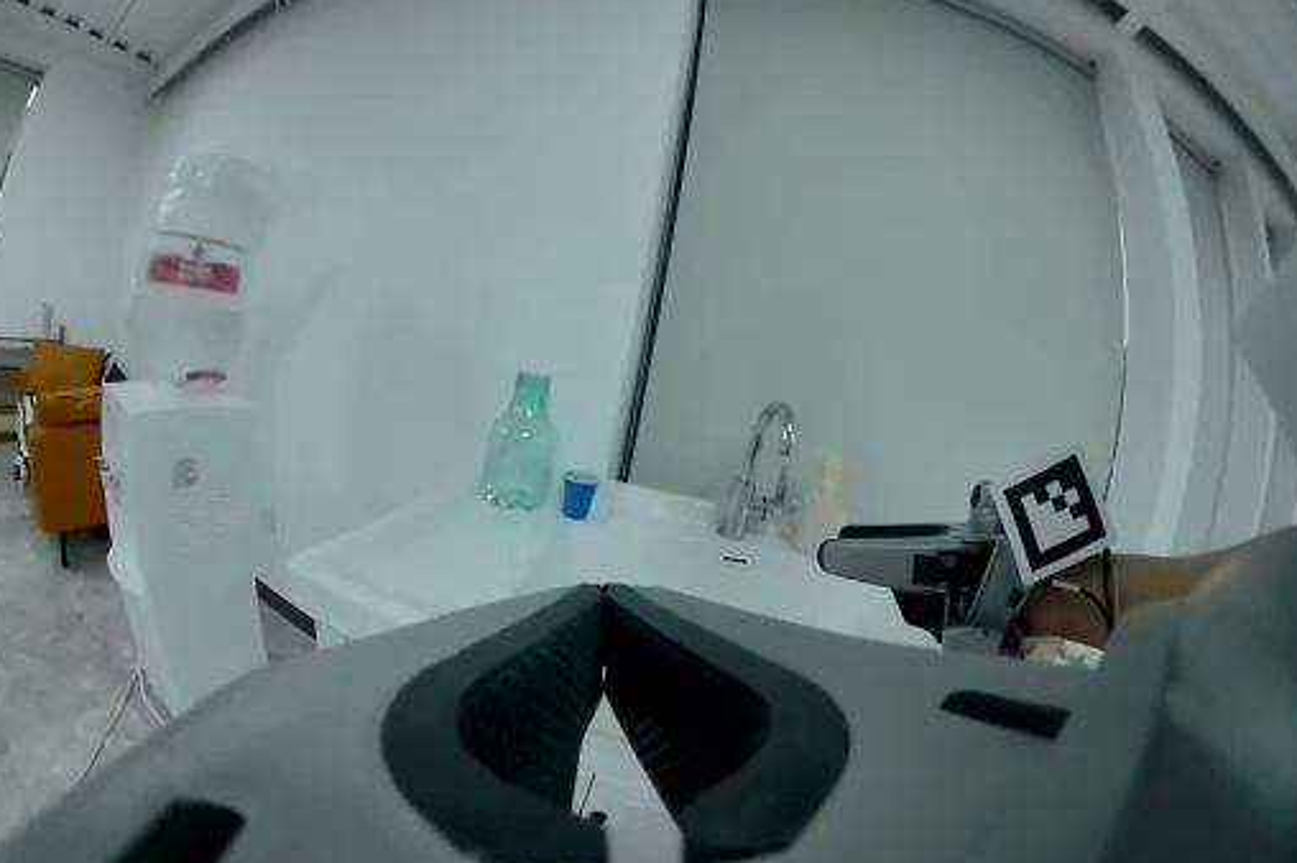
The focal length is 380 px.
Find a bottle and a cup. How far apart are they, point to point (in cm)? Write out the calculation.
Bottle: pixel (524, 445), depth: about 65.8 cm
Cup: pixel (583, 491), depth: about 67.4 cm
Offset in the image plane: about 13.2 cm
Depth offset = 67.4 - 65.8 = 1.6 cm
Total distance = sqrt(offset in the image plane^2 + depth offset^2) = sqrt(13.2^2 + 1.6^2) = 13.3 cm
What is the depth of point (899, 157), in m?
0.763
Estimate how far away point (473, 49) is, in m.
0.866
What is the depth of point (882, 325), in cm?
78.1
